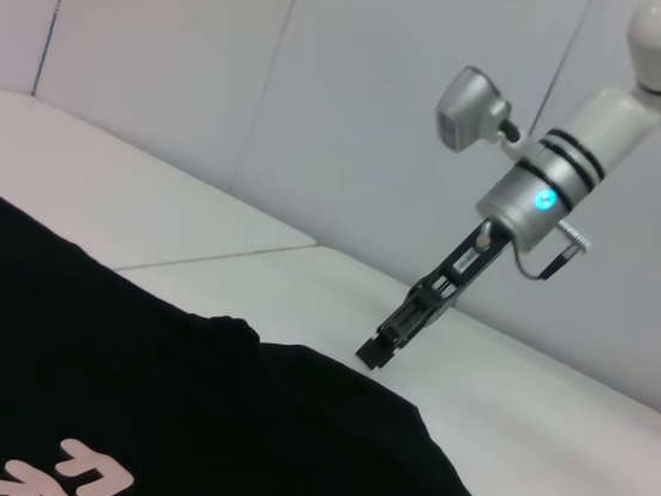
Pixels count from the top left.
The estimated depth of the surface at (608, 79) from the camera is 82.3cm.
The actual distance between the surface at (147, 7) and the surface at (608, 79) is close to 62.7cm.
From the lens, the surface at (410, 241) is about 92.4cm away.
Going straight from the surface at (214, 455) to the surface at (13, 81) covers 87.3cm.
